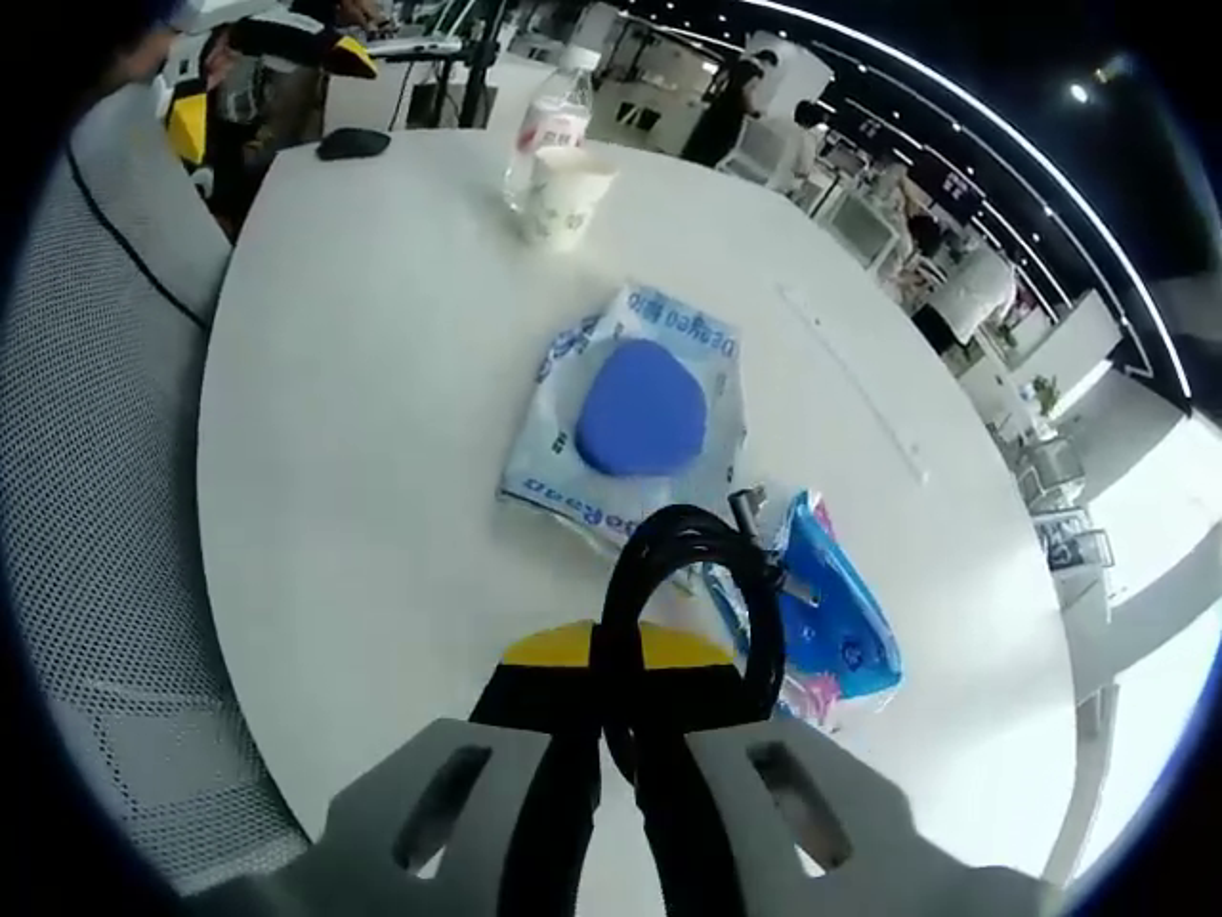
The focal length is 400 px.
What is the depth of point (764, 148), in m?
1.947
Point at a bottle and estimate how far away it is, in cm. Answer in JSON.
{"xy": [562, 106], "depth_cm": 24.8}
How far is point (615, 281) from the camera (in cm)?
32.3
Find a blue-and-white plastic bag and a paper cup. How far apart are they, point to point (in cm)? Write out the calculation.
Blue-and-white plastic bag: at (545, 476), depth ≈ 19.5 cm
Paper cup: at (569, 180), depth ≈ 25.1 cm
Gap across the image ≈ 21.4 cm
Depth gap = 25.1 − 19.5 = 5.6 cm
Straight-line distance = √(gap across the image² + depth gap²) = √(21.4² + 5.6²) = 22.1 cm
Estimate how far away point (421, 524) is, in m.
0.166
